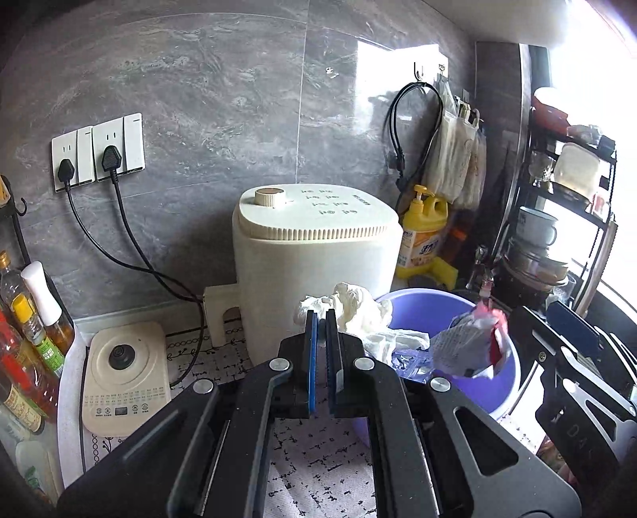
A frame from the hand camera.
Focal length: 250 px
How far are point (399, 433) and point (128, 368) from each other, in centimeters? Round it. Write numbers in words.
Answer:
forty-two centimetres
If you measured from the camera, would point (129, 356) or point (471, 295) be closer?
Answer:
point (129, 356)
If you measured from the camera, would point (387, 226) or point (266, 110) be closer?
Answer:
point (387, 226)
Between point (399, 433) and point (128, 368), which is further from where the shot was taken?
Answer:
point (128, 368)
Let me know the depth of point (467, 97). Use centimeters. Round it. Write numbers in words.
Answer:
fifty-three centimetres
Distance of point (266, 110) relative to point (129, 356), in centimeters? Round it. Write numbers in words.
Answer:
forty-seven centimetres
